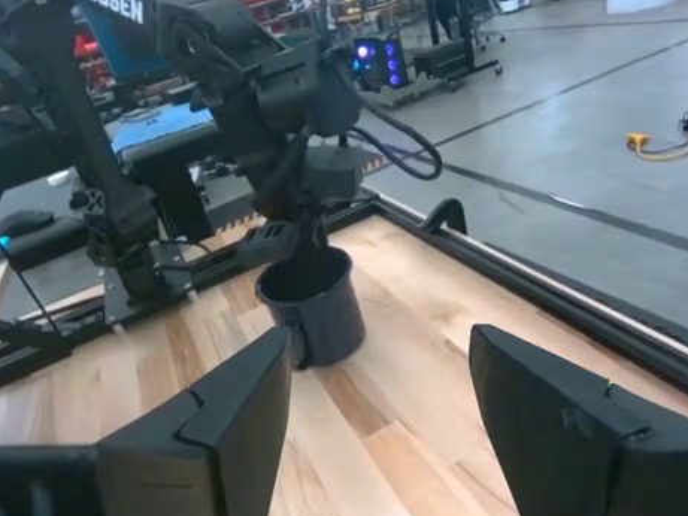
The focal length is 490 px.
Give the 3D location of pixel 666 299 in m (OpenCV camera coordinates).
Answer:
(1.140, 0.145, 1.721)

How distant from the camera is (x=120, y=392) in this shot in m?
0.543

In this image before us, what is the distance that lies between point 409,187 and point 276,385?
121.14 inches

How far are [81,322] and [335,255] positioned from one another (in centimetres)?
39.4

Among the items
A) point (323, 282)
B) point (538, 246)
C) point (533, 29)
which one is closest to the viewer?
point (323, 282)

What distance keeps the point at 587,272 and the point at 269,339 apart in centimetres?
210.6

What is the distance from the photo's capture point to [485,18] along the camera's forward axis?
17.865ft

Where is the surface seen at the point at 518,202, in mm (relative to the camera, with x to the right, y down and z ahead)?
(930, -298, 2595)

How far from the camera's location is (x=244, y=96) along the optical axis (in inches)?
16.38

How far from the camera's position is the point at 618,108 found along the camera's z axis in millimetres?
3376

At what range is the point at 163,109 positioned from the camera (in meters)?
1.319

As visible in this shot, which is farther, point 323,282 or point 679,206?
point 679,206

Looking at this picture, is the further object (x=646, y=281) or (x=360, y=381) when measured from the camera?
(x=646, y=281)

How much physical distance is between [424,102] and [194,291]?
440.8cm

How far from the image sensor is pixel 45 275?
3.068 ft

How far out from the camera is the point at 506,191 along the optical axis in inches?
107.60

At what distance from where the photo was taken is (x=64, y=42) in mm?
515

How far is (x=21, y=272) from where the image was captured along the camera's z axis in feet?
2.923

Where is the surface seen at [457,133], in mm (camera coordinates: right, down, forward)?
(864, -953, 3714)

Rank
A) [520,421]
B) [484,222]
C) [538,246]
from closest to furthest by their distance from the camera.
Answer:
1. [520,421]
2. [538,246]
3. [484,222]

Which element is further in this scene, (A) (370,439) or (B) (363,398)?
(B) (363,398)

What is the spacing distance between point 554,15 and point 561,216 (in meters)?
4.566

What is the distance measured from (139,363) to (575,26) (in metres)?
6.228
